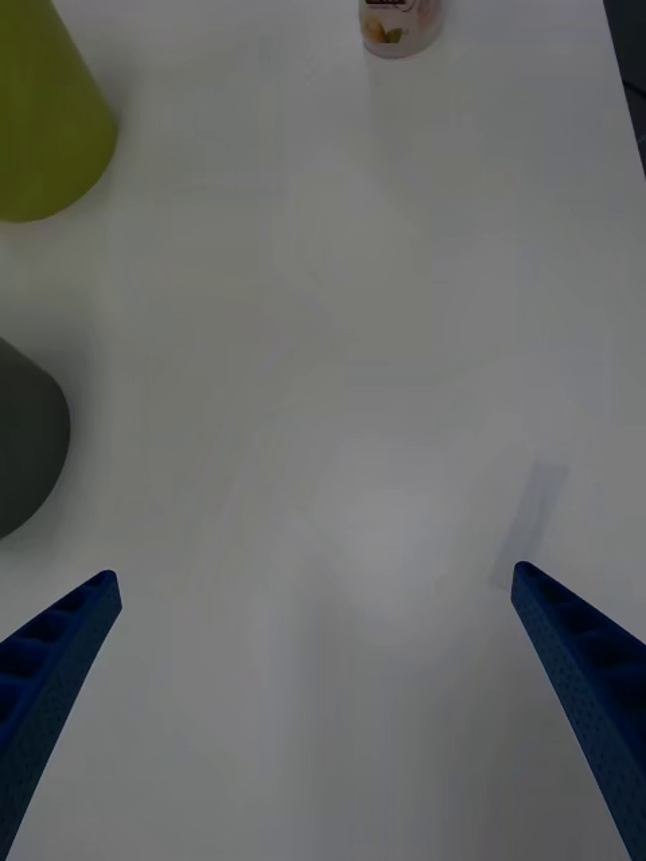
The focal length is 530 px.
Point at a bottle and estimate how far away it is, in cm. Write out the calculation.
Location: (382, 28)
Edges: (361, 28), (438, 28)
Size in pixels = 438 - 361 = 77 px
Actual size ≈ 6.6 cm
Distance from the camera = focal length × actual size / size in pixels = 530 × 6.6 / 77 = 45.4 cm
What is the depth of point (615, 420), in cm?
33.6
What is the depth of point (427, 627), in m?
0.320
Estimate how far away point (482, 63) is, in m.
0.442
